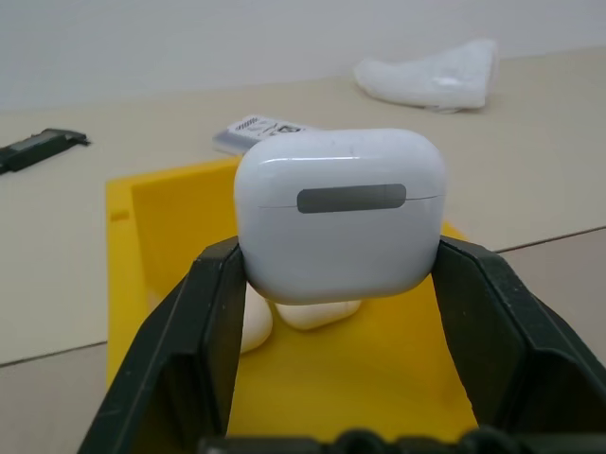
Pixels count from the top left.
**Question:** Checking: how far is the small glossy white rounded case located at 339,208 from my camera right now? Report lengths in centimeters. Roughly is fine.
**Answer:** It's about 8 cm away.

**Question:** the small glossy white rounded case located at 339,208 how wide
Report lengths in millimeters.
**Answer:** Looks like 48 mm.

